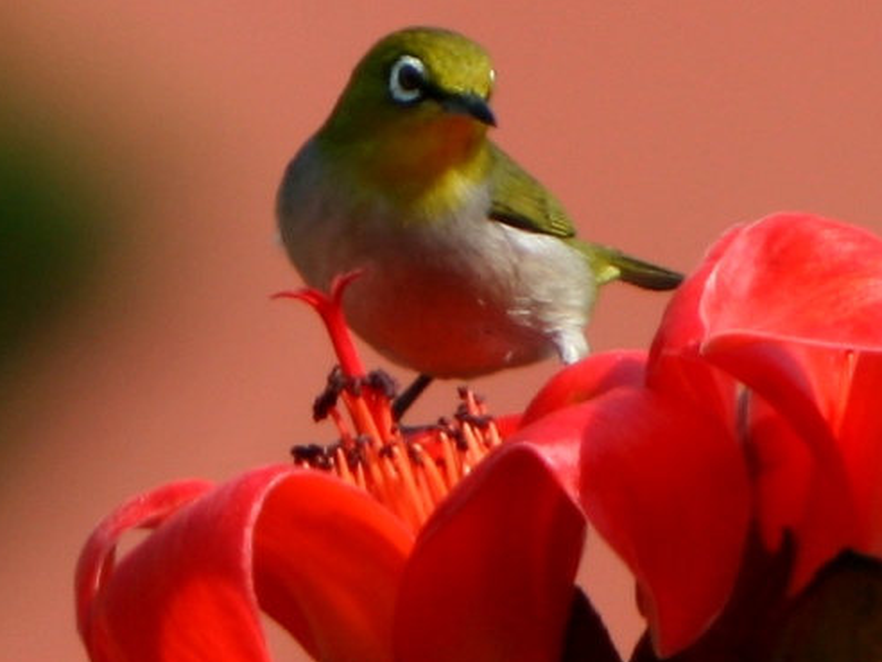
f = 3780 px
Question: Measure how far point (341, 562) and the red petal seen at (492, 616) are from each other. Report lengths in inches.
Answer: 0.9 inches

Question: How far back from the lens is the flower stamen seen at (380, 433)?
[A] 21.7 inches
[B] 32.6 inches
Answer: [A] 21.7 inches

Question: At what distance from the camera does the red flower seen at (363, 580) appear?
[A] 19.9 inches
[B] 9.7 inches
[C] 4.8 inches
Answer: [A] 19.9 inches

